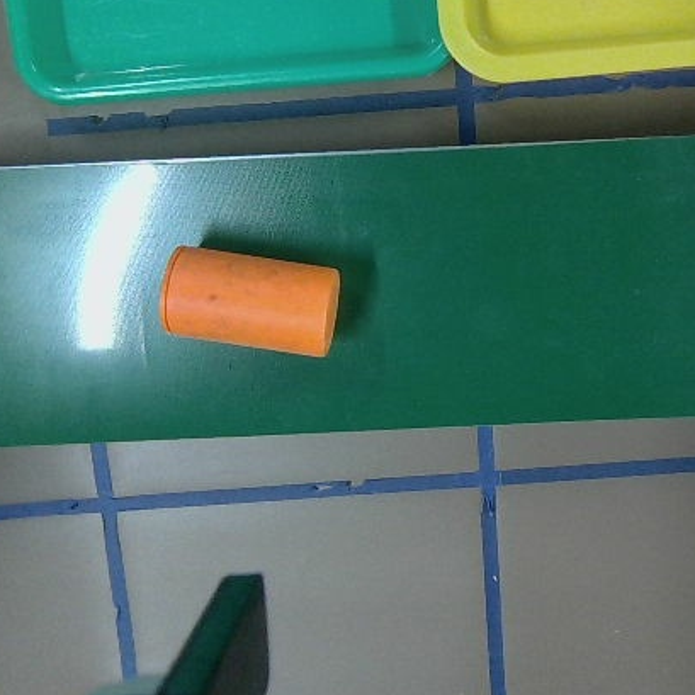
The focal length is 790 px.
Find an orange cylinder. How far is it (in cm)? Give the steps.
Pixel: (228, 298)
Opposite edges: (162, 287), (335, 314)
Span in pixels = sqrt((335 - 162)^2 + (314 - 287)^2) = 175 px
Real span ≈ 8.7 cm
Depth = focal length * real span / span in pixels = 790 * 8.7 / 175 = 39.3 cm
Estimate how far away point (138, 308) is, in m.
0.419
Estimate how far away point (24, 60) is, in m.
0.439
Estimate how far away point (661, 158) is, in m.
0.404
